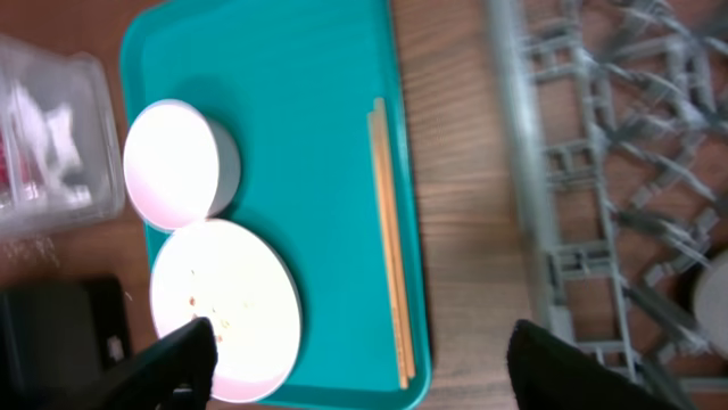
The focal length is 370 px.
Query: In this wrist-cam shot, is the white cup right of the fingers? Yes or no?
Result: No
Query: Along the approach direction, how far is the white cup past the fingertips? Answer in meters.
Result: 0.29 metres
